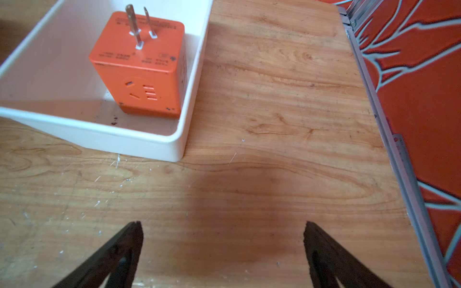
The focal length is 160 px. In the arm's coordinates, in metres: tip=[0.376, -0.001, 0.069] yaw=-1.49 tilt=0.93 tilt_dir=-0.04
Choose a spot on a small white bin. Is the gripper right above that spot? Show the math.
Small white bin: pixel (55, 96)
Going straight down, the gripper lands at: (217, 230)
Gap right in the image ≈ -0.130 m
Gap up in the image ≈ 0.085 m
Image right, in the arm's axes = (cos(yaw), sin(yaw)) = (cos(-1.49), sin(-1.49)) = (0.081, -0.997)
Image up, in the arm's axes = (-sin(yaw), cos(yaw)) = (0.997, 0.081)
Move = gap right * image right + gap up * image up = -0.130 * (0.081, -0.997) + 0.085 * (0.997, 0.081) = (0.074, 0.136) m
Target = tip + move = (0.376, -0.001) + (0.074, 0.136) = (0.450, 0.135) m
Length of the move = sqrt(0.074^2 + 0.136^2) = 0.155 m
Lined up (within 0.02 m)? 0.155 >= 0.02, so no
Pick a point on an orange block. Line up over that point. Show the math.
Orange block: pixel (143, 75)
Going straight down, the gripper lands at: (217, 230)
Gap right in the image ≈ -0.065 m
Gap up in the image ≈ 0.099 m
Image right, in the arm's axes = (cos(yaw), sin(yaw)) = (cos(-1.49), sin(-1.49)) = (0.081, -0.997)
Image up, in the arm's axes = (-sin(yaw), cos(yaw)) = (0.997, 0.081)
Move = gap right * image right + gap up * image up = -0.065 * (0.081, -0.997) + 0.099 * (0.997, 0.081) = (0.093, 0.073) m
Target = tip + move = (0.376, -0.001) + (0.093, 0.073) = (0.469, 0.072) m
Length of the move = sqrt(0.093^2 + 0.073^2) = 0.118 m
Lined up before the move (within 0.02 m)? 0.118 >= 0.02, so no
